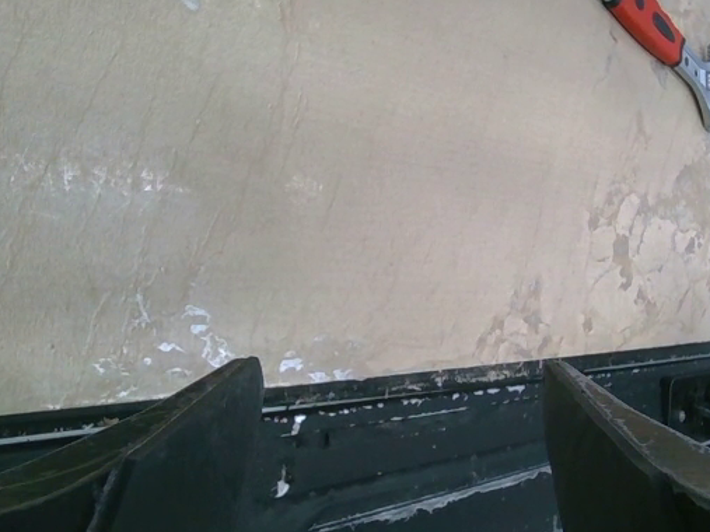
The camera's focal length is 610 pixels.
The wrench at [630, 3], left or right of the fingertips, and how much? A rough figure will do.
right 17 cm
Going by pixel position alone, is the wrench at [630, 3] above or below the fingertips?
above
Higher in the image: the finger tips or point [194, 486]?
the finger tips
